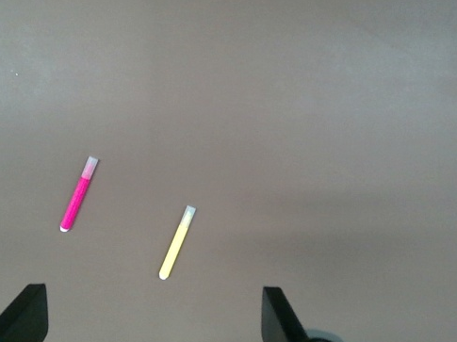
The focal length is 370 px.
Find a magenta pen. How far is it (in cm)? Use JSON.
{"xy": [76, 195], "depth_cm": 59.6}
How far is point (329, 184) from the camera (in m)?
0.605
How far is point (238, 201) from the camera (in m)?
0.607
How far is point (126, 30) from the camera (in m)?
0.569
